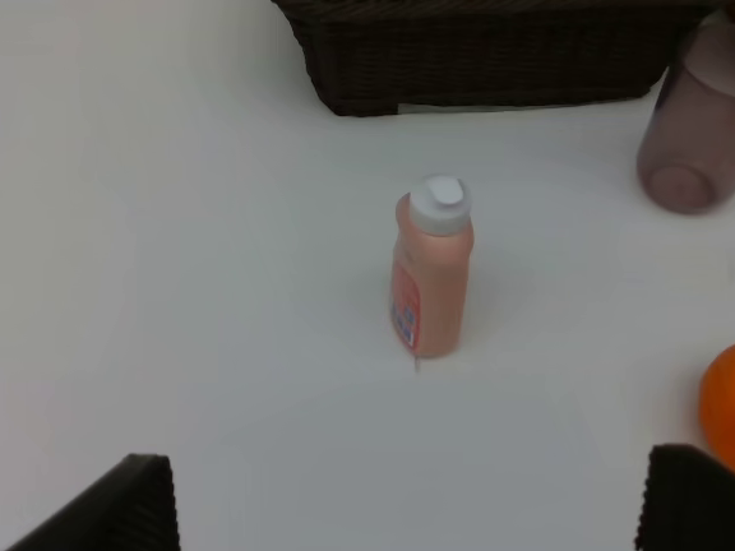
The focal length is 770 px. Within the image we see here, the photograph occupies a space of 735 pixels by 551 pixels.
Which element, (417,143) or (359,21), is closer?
(359,21)

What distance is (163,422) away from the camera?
0.40 metres

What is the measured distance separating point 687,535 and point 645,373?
1.081 ft

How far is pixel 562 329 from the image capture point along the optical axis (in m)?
0.43

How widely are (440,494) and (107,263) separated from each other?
9.23 inches

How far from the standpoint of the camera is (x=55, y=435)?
0.40m

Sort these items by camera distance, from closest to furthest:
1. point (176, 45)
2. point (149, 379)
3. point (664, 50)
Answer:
1. point (149, 379)
2. point (664, 50)
3. point (176, 45)

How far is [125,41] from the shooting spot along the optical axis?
1.883 ft

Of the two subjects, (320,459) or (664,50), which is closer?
(320,459)

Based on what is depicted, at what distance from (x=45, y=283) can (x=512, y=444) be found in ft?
0.91

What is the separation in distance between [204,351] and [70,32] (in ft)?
0.98

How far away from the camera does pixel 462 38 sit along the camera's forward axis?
47.5cm

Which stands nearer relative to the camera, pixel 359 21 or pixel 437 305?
pixel 437 305

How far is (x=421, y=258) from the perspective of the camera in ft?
1.16

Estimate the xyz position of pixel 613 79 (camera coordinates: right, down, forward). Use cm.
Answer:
(16.2, -12.9, 51.4)

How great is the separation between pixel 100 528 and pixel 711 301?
41.7 cm

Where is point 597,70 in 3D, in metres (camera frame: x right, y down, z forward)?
(0.150, -0.133, 0.506)

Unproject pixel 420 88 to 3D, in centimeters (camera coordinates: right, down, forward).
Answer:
(3.5, -12.3, 51.1)

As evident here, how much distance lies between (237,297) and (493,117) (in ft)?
0.71

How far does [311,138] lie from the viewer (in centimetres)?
51.7

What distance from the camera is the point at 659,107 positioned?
452 millimetres

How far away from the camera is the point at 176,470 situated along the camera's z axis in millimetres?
386

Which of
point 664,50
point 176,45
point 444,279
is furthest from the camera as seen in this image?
point 176,45
